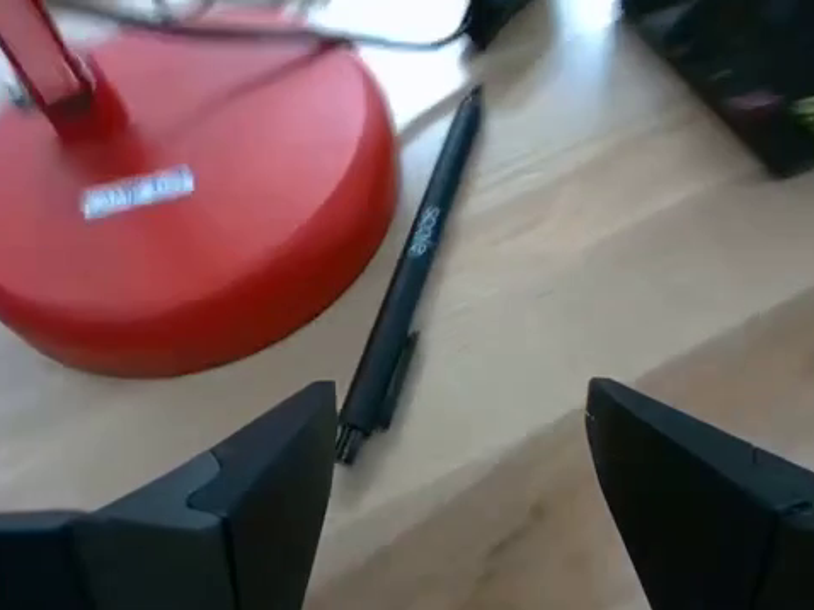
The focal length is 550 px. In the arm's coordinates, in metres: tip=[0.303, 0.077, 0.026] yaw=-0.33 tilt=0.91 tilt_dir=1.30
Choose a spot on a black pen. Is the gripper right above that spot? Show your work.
Black pen: pixel (370, 402)
Spot straight below the gripper: (471, 465)
Gap right in the picture: about -0.026 m
Gap up in the picture: about 0.015 m
Picture right, in the arm's axes = (cos(yaw), sin(yaw)) = (cos(-0.33), sin(-0.33)) = (0.946, -0.324)
Picture up, in the arm's axes = (-sin(yaw), cos(yaw)) = (0.324, 0.946)
Move = gap right * picture right + gap up * picture up = -0.026 * (0.946, -0.324) + 0.015 * (0.324, 0.946) = (-0.020, 0.023) m
New position = tip + move = (0.303, 0.077) + (-0.020, 0.023) = (0.283, 0.100) m
Length of the move = sqrt((-0.020)^2 + 0.023^2) = 0.030 m
Lined up (within 0.02 m)? 0.030 >= 0.02, so no
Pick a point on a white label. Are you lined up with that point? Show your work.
White label: pixel (147, 189)
Spot straight below the gripper: (471, 465)
Gap right in the picture: about -0.094 m
Gap up in the picture: about 0.078 m
Picture right, in the arm's axes = (cos(yaw), sin(yaw)) = (cos(-0.33), sin(-0.33)) = (0.946, -0.324)
Picture up, in the arm's axes = (-sin(yaw), cos(yaw)) = (0.324, 0.946)
Move = gap right * picture right + gap up * picture up = -0.094 * (0.946, -0.324) + 0.078 * (0.324, 0.946) = (-0.064, 0.104) m
New position = tip + move = (0.303, 0.077) + (-0.064, 0.104) = (0.239, 0.181) m
Length of the move = sqrt((-0.064)^2 + 0.104^2) = 0.122 m
Lined up (within 0.02 m)? 0.122 >= 0.02, so no
